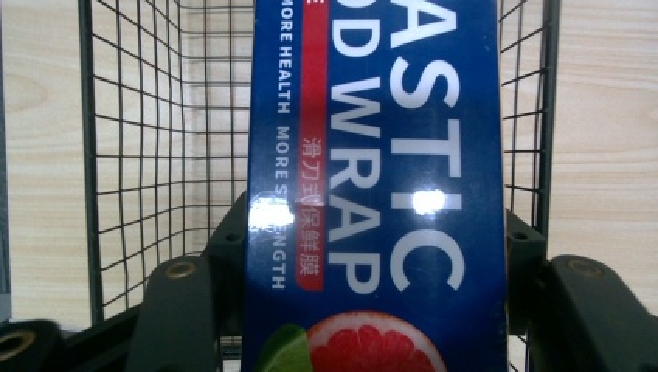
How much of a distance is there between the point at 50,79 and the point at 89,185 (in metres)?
0.112

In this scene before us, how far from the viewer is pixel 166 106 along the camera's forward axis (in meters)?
0.177

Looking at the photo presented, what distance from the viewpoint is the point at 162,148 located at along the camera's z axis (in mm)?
178

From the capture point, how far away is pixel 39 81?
17.5cm

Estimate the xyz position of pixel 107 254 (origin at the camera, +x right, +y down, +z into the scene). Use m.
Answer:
(-0.121, 0.038, 0.184)

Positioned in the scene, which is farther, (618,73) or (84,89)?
(618,73)

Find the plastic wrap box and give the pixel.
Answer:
(371, 186)

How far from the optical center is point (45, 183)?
179 millimetres

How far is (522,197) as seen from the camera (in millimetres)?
187

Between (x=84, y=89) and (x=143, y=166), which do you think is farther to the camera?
(x=143, y=166)

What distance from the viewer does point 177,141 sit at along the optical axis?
17.9 centimetres

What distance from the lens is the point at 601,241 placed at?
19.0 centimetres

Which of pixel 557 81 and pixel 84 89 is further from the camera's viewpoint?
pixel 557 81

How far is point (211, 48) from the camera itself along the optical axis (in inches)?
6.90

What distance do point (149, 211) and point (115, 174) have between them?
0.028 m

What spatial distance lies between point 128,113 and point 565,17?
0.240 m

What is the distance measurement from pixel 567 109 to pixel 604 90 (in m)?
0.023

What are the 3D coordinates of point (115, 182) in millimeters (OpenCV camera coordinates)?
(-115, -2, 181)
